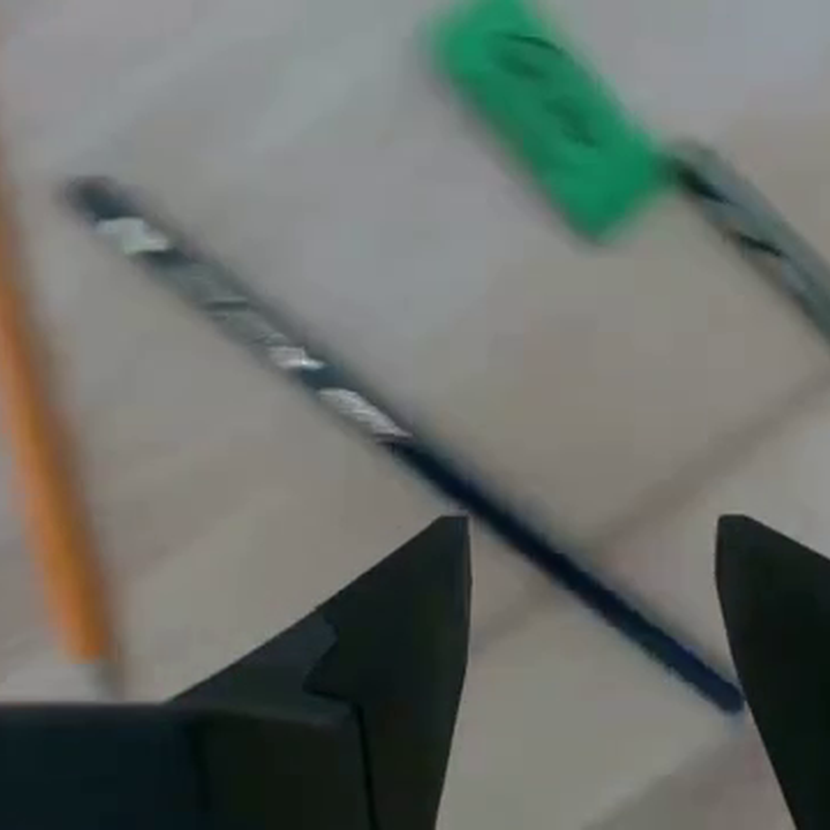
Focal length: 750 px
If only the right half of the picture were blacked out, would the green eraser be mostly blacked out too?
yes
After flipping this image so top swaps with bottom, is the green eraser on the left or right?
right
